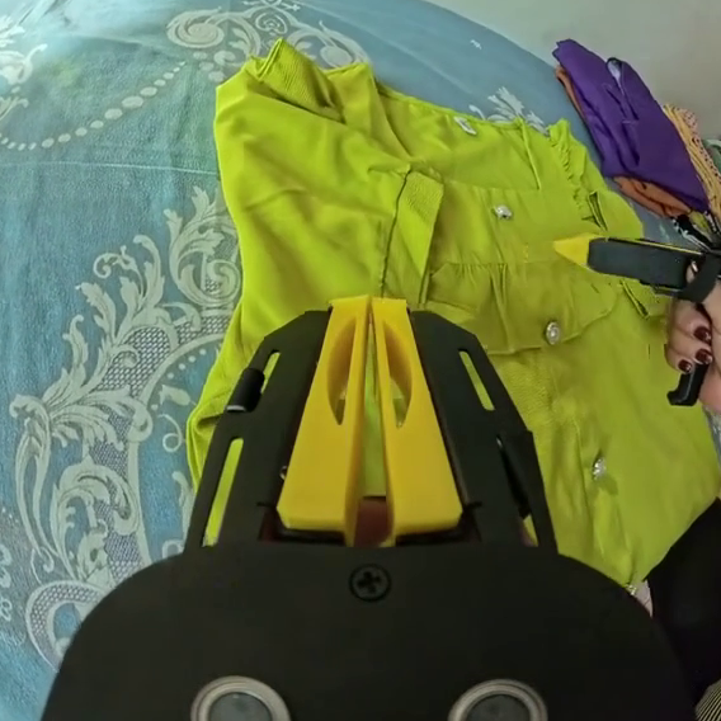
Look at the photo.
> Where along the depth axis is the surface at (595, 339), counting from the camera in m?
0.361
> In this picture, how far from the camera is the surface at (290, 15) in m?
0.341
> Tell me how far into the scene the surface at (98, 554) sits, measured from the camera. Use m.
0.162
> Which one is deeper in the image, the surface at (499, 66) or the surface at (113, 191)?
surface at (499, 66)
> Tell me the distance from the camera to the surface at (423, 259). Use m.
0.275
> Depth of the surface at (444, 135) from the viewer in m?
0.360
